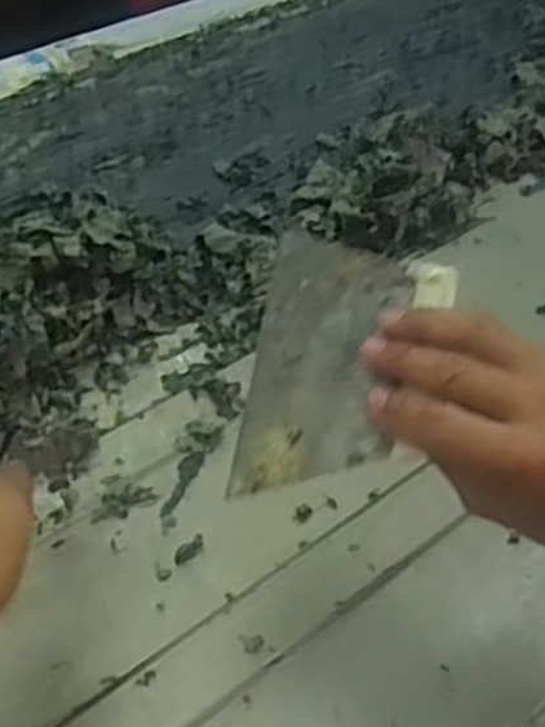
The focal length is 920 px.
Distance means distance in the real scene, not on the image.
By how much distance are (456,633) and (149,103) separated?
1.993 feet

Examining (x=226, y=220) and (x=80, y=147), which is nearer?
(x=226, y=220)

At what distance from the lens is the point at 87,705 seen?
1.616 ft

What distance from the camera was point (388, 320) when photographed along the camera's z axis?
0.430m

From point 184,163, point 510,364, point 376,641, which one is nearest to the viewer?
point 510,364

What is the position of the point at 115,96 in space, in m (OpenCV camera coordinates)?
(-0.155, -0.265, 0.924)

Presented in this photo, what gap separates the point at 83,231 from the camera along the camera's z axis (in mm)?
692

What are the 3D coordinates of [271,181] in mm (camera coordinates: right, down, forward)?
(0, -159, 806)

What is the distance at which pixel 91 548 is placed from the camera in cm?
56.2

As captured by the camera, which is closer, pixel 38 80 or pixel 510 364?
pixel 510 364

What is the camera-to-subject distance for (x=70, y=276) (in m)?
0.686

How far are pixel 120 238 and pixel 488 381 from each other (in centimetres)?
38.6

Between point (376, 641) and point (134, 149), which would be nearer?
point (376, 641)

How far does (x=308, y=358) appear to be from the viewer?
1.493 ft

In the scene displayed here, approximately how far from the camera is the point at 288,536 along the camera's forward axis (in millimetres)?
560

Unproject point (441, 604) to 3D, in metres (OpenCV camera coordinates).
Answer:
(0.098, 0.140, 0.529)

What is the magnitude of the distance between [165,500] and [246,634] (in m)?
0.110

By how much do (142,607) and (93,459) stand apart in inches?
4.33

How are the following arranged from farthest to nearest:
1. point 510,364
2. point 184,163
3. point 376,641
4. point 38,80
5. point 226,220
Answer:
point 38,80 → point 184,163 → point 226,220 → point 376,641 → point 510,364

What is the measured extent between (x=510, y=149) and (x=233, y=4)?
45.1 centimetres

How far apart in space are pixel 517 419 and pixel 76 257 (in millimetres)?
405

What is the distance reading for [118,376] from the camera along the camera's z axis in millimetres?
657

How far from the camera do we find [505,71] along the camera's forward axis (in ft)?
3.111
